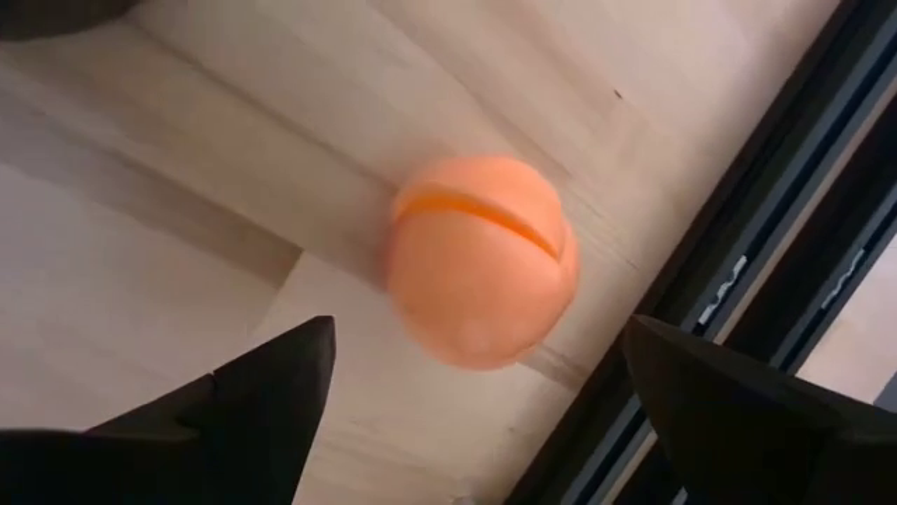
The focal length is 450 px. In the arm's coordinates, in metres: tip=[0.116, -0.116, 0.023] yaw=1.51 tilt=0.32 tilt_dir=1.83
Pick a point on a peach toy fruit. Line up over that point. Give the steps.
Peach toy fruit: pixel (481, 260)
Spot straight below the gripper: (487, 332)
Error right in the image ≈ -0.005 m
Error up in the image ≈ 0.021 m
Image right, in the arm's axes = (cos(yaw), sin(yaw)) = (cos(1.51), sin(1.51)) = (0.061, 0.998)
Image up, in the arm's axes = (-sin(yaw), cos(yaw)) = (-0.998, 0.061)
Move = error right × image right + error up × image up = -0.005 × (0.061, 0.998) + 0.021 × (-0.998, 0.061) = (-0.021, -0.004) m
Target = tip + move = (0.116, -0.116) + (-0.021, -0.004) = (0.095, -0.120) m
Distance to move = √((-0.021)² + (-0.004)²) = 0.021 m
Lined up to begin with (within 0.02 m)? 0.021 ≥ 0.02, so no
